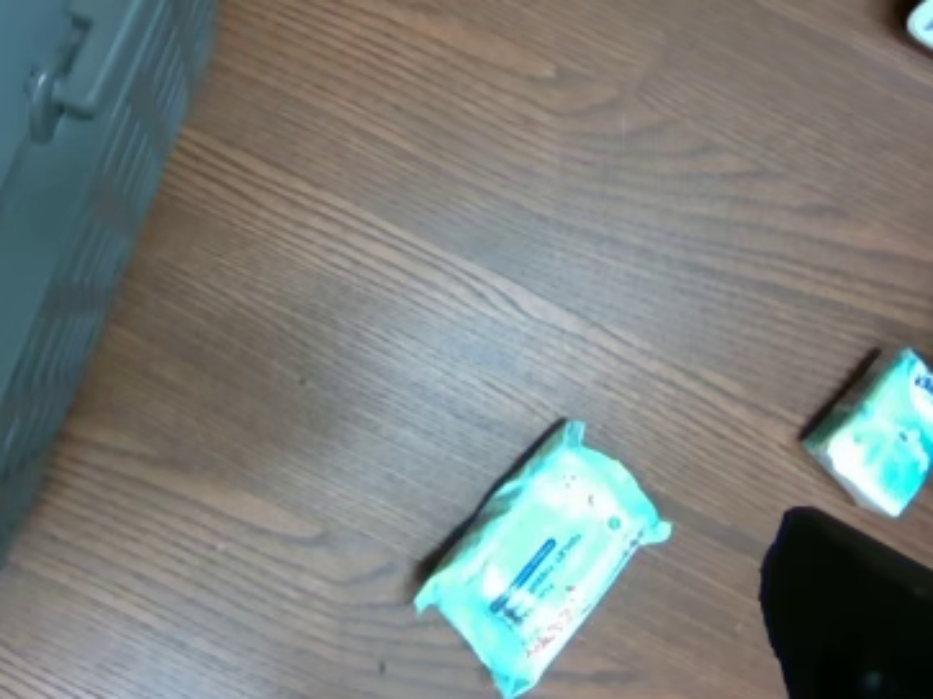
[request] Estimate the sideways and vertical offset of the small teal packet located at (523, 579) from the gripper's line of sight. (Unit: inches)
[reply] Right 3.1 in / down 10.3 in
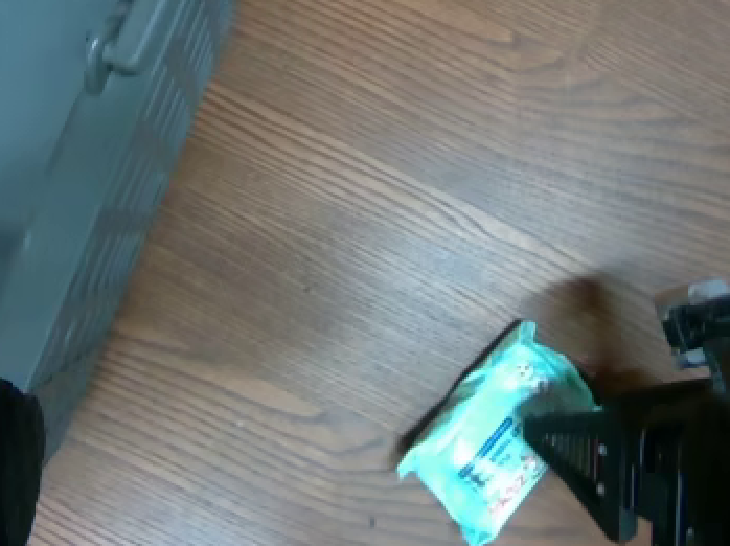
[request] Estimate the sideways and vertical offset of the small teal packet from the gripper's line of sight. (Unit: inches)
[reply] Right 2.8 in / down 10.4 in
